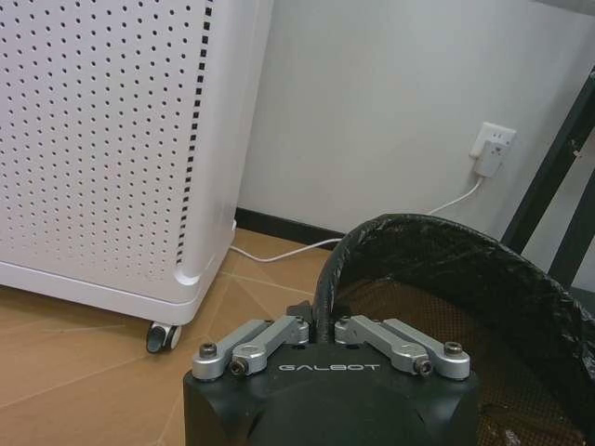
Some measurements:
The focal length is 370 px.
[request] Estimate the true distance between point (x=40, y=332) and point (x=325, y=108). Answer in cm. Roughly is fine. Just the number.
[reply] 73
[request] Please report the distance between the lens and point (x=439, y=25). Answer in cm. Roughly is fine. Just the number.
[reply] 80
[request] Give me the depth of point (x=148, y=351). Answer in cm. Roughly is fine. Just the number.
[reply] 55
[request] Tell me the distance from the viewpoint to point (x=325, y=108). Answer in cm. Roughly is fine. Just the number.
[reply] 89
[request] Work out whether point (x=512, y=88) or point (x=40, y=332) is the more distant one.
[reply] point (x=512, y=88)
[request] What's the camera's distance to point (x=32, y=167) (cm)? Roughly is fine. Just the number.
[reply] 47
